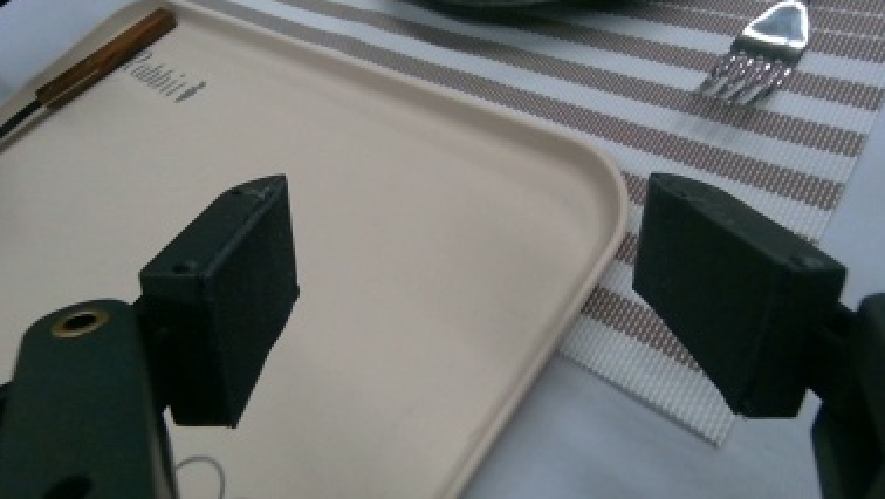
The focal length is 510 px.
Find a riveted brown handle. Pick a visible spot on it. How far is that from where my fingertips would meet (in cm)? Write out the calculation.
Where the fingertips would meet: pixel (470, 247), depth ≈ 11.2 cm
Riveted brown handle: pixel (151, 29), depth ≈ 33.2 cm
Ahead = object depth − fingertip depth = 33.2 − 11.2 = 22.0 cm
Right of the fingertips ≈ -19.2 cm
Down from the fingertips ≈ -13.0 cm
Straight-line distance = √(ahead² + right² + down²) = √(22.0² + (-19.2)² + (-13.0)²) = 32.0 cm
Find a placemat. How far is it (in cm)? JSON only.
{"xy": [598, 64], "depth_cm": 21.9}
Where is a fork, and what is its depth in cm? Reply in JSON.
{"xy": [752, 71], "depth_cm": 19.3}
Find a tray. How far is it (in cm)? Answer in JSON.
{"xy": [460, 207], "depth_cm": 19.4}
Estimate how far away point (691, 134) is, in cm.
18.6
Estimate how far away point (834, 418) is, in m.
0.07
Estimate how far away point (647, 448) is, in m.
0.14
